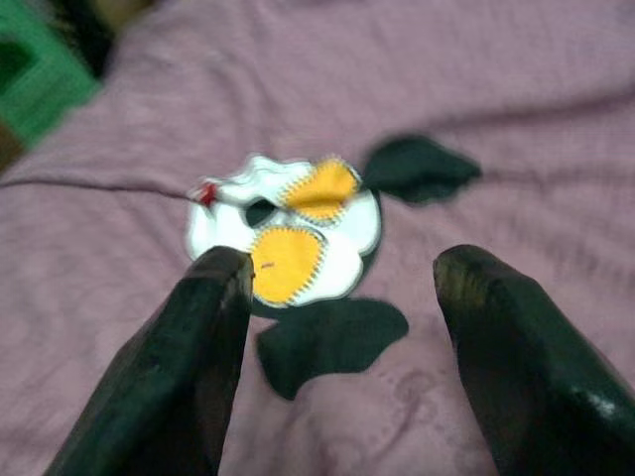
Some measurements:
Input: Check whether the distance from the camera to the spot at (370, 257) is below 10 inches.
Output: yep
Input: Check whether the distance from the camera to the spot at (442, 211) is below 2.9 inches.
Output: nope
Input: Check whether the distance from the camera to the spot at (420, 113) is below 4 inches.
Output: nope
